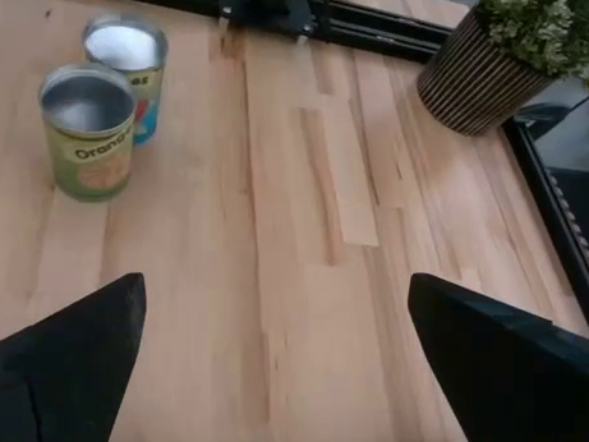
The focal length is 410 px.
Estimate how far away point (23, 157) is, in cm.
36.7
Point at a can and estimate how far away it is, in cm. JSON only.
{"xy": [87, 99], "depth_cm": 29.5}
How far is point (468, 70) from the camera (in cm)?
49.8
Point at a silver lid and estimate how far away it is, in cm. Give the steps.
Pixel: (124, 41)
Edges: (83, 39), (167, 46)
Size in pixels = sqrt((167 - 83)^2 + (46 - 39)^2) = 84 px
Actual size ≈ 6.6 cm
Depth = focal length * actual size / size in pixels = 410 * 6.6 / 84 = 32.2 cm
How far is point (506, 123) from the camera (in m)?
0.59
